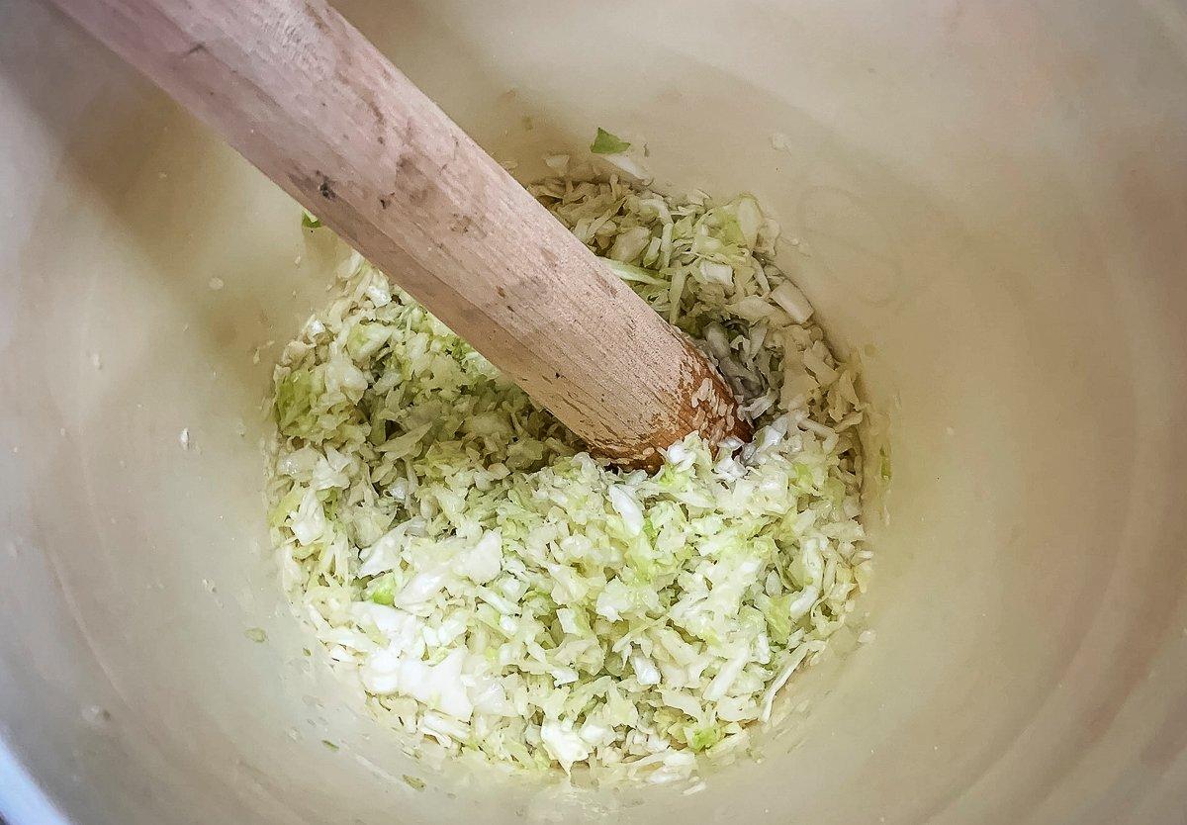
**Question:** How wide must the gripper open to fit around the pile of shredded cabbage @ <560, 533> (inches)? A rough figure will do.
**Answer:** About 8 inches.

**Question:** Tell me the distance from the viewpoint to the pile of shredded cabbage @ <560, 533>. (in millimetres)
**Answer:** About 372 millimetres.

